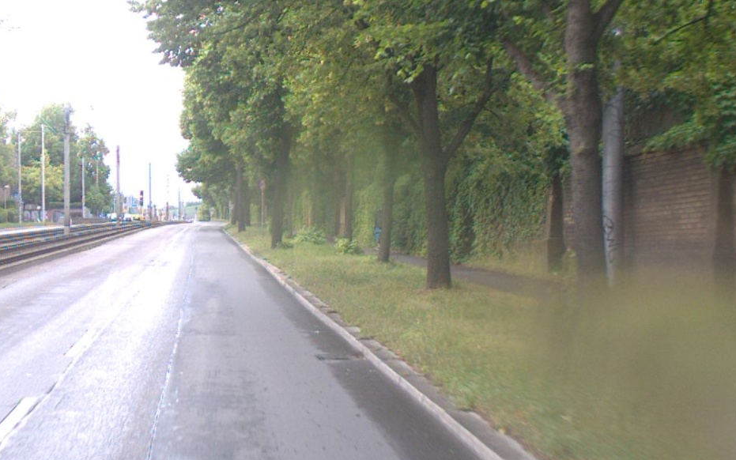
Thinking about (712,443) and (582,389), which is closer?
(712,443)

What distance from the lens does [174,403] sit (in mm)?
9968

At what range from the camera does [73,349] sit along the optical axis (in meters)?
13.4

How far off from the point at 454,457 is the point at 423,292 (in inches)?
512

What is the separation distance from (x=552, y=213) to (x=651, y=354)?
15.9 metres

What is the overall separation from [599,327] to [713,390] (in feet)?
15.0

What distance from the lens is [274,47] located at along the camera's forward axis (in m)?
27.1

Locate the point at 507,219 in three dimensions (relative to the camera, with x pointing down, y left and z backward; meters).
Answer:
(-0.27, -3.47, -32.49)

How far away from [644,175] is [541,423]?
15207mm

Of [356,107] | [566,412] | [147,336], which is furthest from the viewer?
[356,107]

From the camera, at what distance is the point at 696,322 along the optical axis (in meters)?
16.2

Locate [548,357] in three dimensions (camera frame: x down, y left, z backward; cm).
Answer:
(104, -153, -1120)

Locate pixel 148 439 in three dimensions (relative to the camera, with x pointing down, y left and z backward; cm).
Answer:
(133, 146, -843)

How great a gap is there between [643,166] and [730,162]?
3.90 meters

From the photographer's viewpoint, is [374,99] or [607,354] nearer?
[607,354]

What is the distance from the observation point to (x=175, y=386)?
1101 centimetres

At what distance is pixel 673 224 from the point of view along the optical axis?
2143cm

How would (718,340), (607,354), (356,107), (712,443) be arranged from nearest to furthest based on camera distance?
(712,443)
(607,354)
(718,340)
(356,107)

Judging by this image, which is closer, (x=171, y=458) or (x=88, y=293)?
(x=171, y=458)

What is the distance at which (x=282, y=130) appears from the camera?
4414 centimetres

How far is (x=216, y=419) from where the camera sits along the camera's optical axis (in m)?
9.21

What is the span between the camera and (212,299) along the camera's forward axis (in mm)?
21640

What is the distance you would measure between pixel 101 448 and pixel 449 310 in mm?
9756
